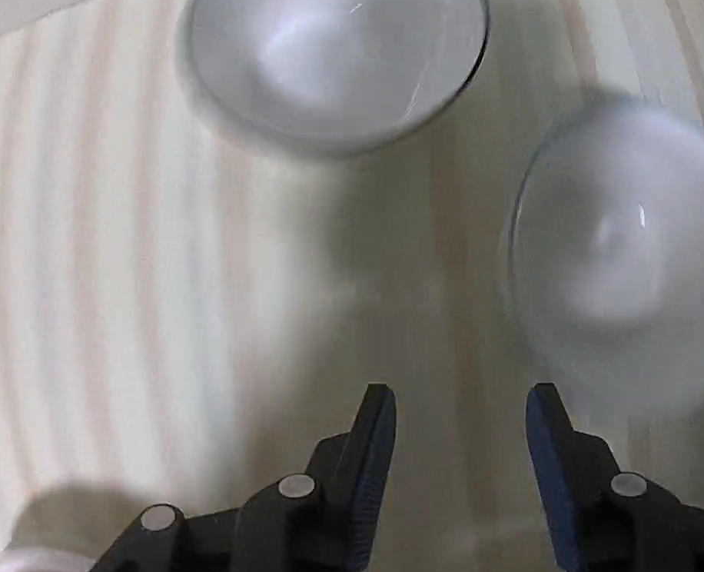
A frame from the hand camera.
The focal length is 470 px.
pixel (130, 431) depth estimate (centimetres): 20.7
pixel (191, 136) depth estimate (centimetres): 21.5
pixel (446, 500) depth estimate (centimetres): 20.5
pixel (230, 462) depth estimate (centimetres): 20.6
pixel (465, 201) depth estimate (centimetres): 21.3
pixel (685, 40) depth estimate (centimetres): 21.7
